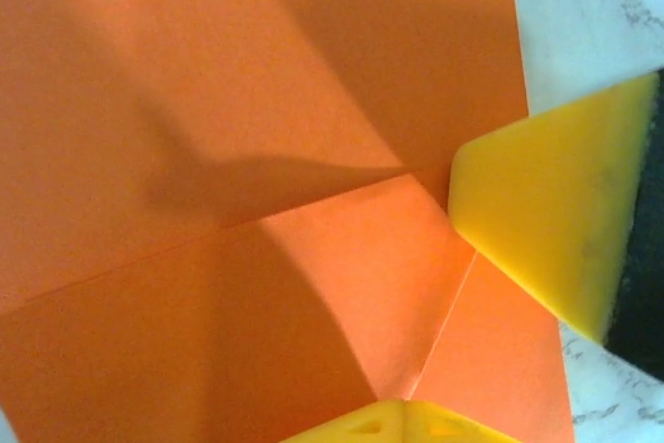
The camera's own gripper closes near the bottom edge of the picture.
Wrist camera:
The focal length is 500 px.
The gap from the gripper tips to the thin bright orange paper sheet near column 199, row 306 is around 1.8 inches.
